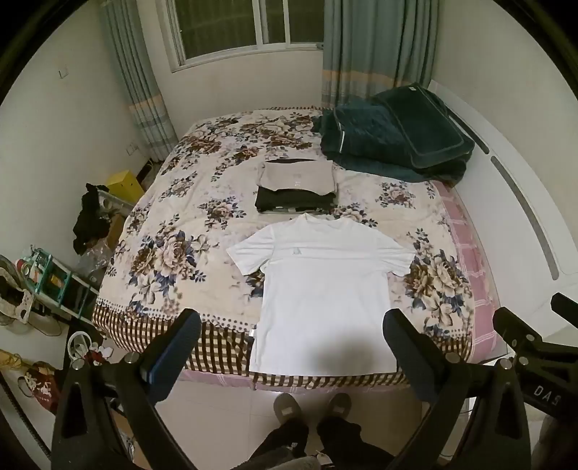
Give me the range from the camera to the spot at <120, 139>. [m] Roughly 1.569 metres.
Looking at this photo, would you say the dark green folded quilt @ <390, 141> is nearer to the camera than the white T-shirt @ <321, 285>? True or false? False.
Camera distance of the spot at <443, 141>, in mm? Roughly 953 millimetres.
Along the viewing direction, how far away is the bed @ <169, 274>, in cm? Roughly 75.6 centimetres.
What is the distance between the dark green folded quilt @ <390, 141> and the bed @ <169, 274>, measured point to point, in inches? Roughly 50.3 inches.
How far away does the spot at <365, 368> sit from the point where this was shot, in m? Roughly 0.569 metres.
